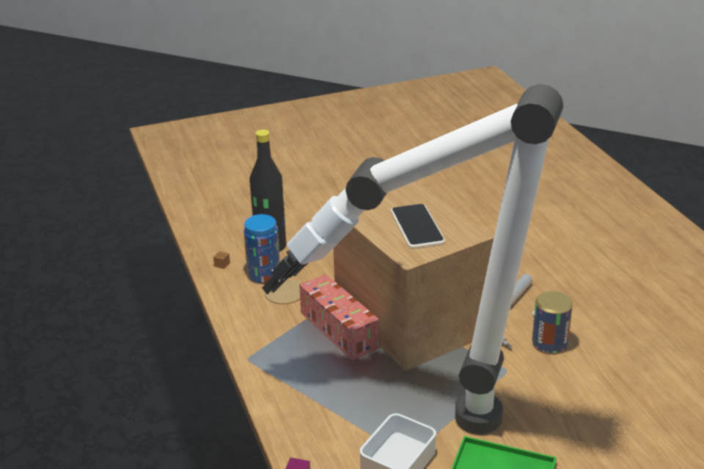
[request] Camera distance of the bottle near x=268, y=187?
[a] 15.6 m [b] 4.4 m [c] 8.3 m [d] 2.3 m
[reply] d
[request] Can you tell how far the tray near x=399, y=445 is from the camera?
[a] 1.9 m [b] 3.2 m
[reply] a
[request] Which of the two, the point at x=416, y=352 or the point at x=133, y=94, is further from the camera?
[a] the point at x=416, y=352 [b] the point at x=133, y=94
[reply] b
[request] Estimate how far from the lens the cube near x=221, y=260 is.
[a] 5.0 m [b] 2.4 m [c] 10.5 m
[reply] b
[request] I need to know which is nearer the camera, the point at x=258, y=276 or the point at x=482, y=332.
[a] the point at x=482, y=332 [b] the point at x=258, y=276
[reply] a
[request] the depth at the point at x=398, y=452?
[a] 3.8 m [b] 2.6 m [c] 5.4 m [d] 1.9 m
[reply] d
